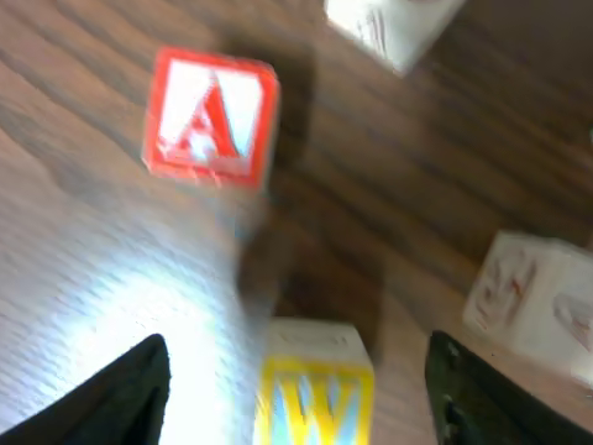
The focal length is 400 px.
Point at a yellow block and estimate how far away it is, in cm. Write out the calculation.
Position in the image: (316, 389)
Opposite edges: (260, 380), (373, 388)
Size in the image = √((373 − 260)² + (388 − 380)²) = 113 px
Physical size ≈ 3.0 cm
Depth = focal length × physical size ÷ size in the image = 400 × 3.0 ÷ 113 = 10.6 cm
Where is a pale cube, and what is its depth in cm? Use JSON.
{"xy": [559, 308], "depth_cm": 10.3}
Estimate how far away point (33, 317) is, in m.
0.133
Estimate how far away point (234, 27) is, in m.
0.126
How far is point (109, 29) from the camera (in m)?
0.125
